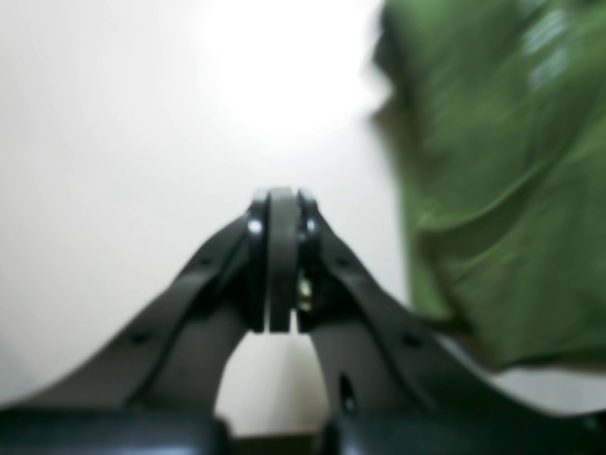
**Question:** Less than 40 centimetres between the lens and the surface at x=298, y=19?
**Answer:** Yes.

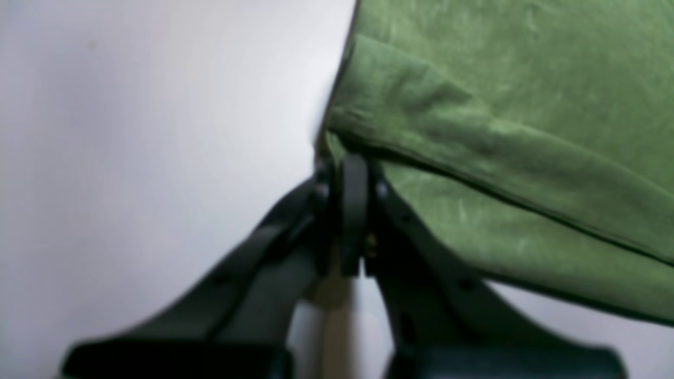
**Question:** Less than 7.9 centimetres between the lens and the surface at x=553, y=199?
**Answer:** No.

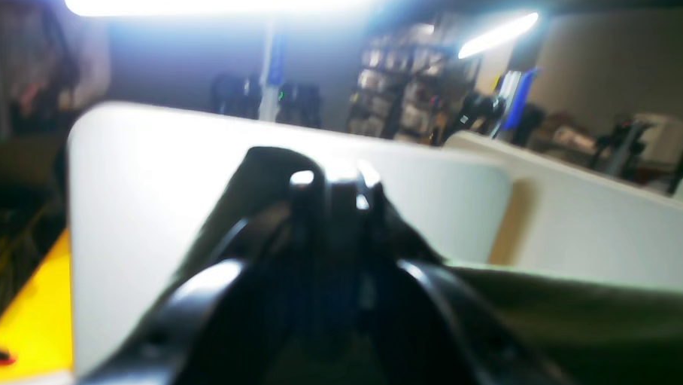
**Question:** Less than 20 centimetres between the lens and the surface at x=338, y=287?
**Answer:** Yes.

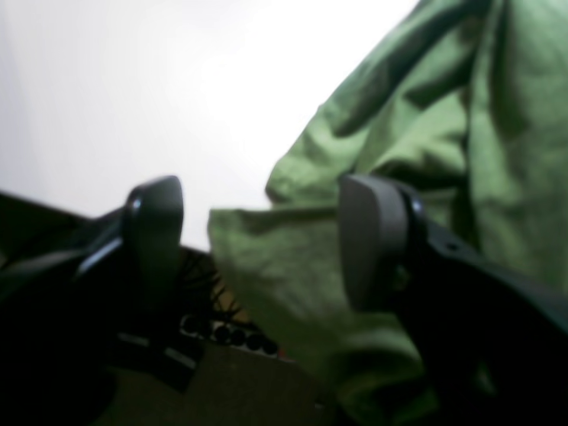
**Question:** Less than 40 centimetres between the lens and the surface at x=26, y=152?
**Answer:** Yes.

